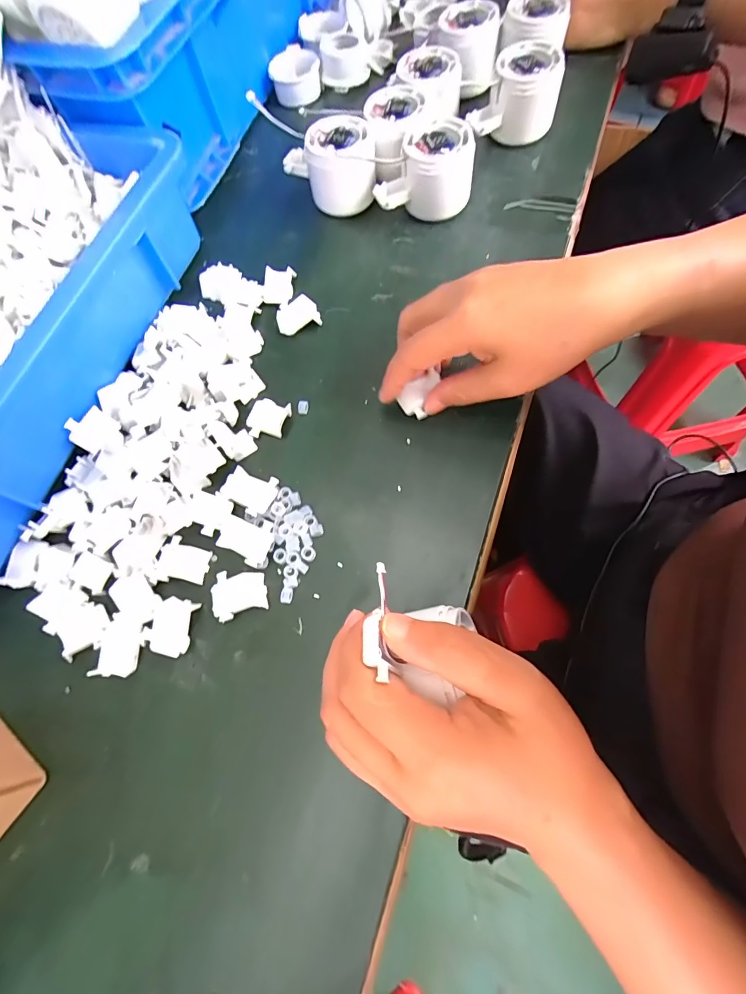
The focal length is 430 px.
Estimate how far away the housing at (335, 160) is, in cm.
36.7
